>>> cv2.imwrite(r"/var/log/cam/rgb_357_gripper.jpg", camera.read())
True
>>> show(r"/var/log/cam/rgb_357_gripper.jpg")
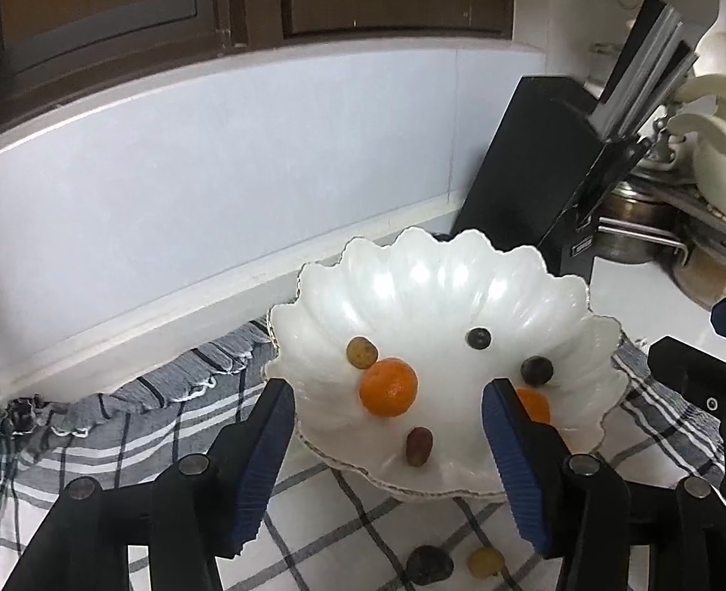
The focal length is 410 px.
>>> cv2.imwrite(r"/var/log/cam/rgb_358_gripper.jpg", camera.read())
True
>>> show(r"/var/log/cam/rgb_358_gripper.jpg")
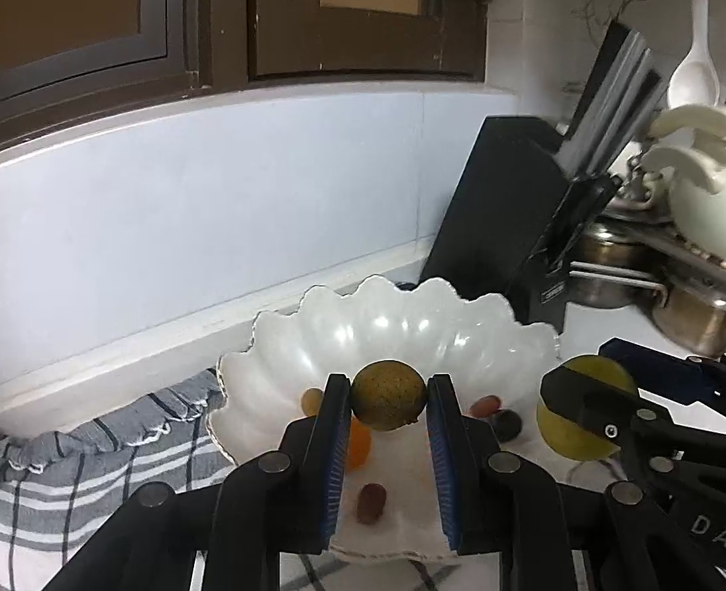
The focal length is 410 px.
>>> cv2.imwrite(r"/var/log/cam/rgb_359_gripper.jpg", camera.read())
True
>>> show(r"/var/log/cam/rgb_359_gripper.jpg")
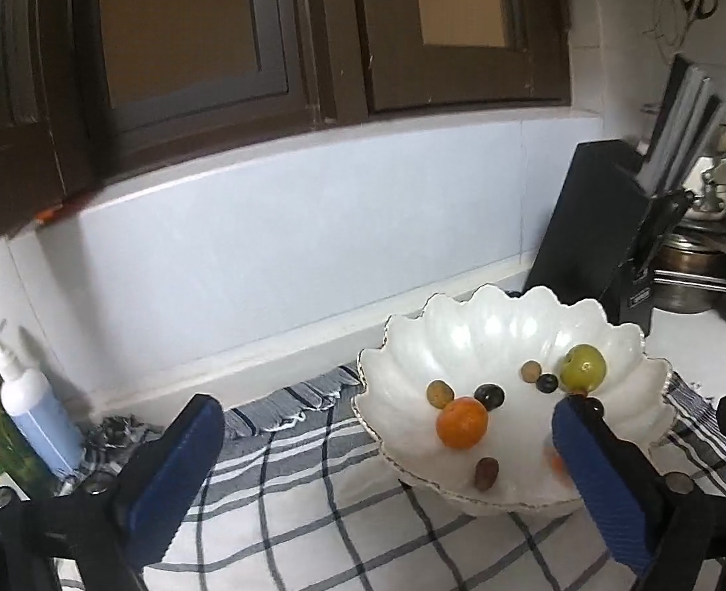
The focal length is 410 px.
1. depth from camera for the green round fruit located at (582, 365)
approx. 34.4 cm
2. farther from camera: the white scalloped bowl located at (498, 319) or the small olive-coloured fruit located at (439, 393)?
the white scalloped bowl
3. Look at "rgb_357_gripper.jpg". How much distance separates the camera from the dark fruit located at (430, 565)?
approx. 20.7 cm
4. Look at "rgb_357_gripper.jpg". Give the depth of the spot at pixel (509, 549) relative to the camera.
approx. 22.6 cm
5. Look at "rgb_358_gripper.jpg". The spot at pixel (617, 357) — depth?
approx. 15.9 cm
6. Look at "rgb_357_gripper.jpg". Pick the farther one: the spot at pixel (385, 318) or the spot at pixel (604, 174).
the spot at pixel (385, 318)
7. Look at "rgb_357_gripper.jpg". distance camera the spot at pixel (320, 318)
approx. 36.4 cm
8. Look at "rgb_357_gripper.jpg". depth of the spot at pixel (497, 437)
approx. 10.0 cm
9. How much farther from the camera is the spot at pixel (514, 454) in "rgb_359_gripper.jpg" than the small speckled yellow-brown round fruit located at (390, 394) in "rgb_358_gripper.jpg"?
20.4 cm
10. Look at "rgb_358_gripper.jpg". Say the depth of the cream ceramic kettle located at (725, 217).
approx. 28.3 cm
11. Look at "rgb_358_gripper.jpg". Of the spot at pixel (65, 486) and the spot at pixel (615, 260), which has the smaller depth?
the spot at pixel (65, 486)
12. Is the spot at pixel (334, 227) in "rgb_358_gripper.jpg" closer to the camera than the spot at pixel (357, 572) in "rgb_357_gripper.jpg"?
no
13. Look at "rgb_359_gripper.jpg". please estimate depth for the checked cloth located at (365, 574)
approx. 24.9 cm
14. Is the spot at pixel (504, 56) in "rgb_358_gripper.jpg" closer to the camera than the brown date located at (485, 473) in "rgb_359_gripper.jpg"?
no
